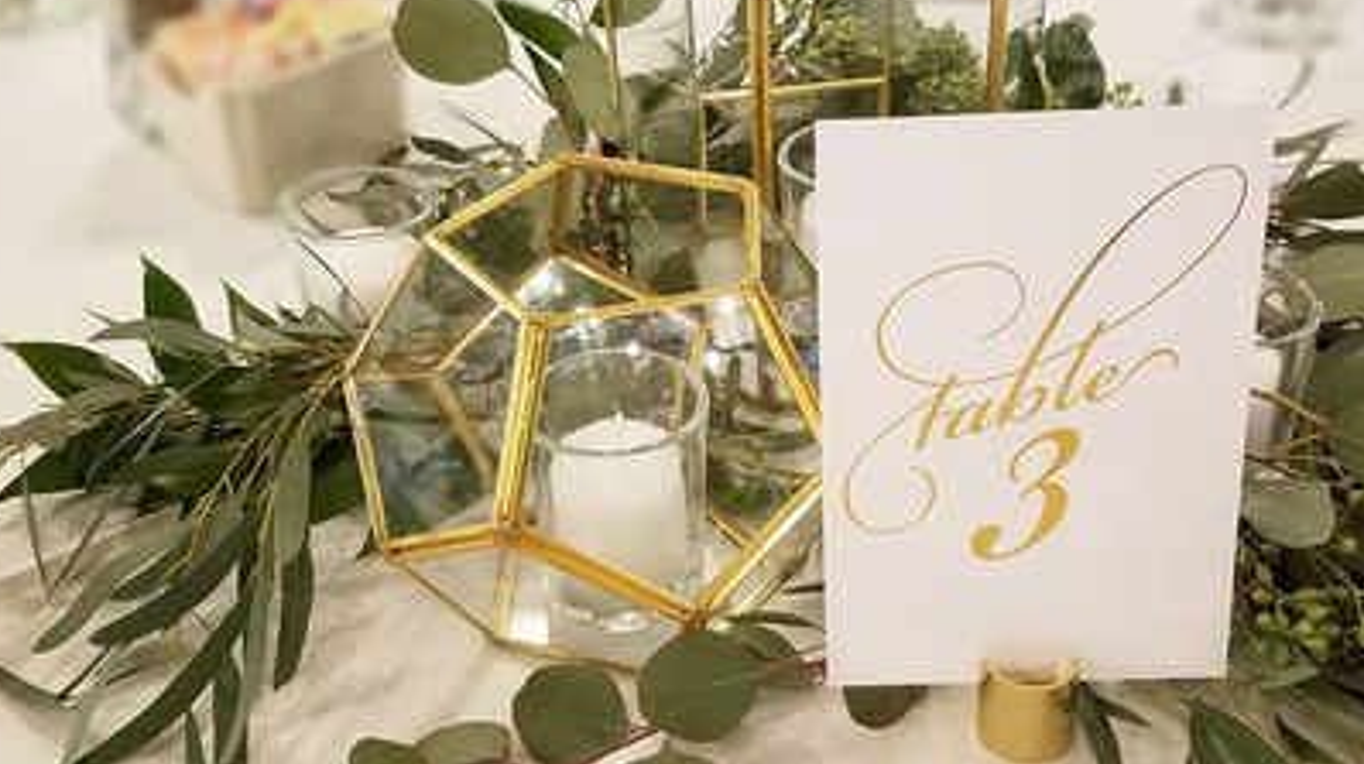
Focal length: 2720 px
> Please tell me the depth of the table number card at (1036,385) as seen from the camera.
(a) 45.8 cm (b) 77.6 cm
b
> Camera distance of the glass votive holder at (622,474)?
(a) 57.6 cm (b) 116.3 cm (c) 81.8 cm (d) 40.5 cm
c
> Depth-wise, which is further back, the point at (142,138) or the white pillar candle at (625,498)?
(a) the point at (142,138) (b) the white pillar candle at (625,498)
a
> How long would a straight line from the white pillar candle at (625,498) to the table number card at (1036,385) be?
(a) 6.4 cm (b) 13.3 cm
b
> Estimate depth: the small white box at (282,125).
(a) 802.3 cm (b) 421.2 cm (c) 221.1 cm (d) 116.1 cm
d
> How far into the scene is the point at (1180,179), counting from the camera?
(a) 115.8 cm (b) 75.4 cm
b
